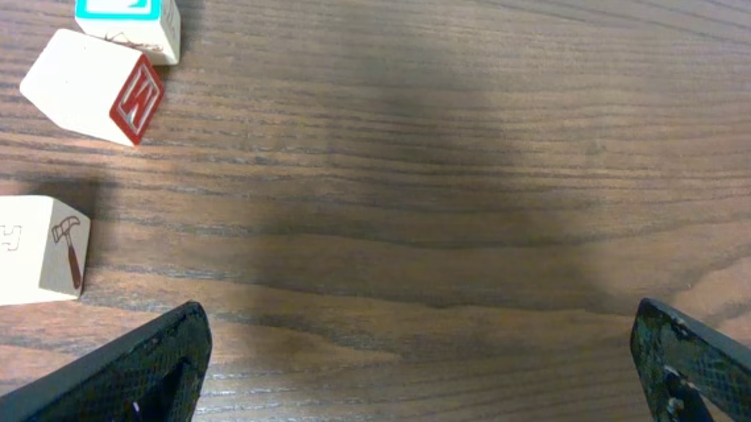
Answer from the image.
For the TCP to aim directly at the pale cube at (42,228), the required in-plane correction is 12 centimetres to the left and 0 centimetres up.
Looking down the gripper's axis, the fingertips are behind the pale cube at (42,228) by 5 centimetres.
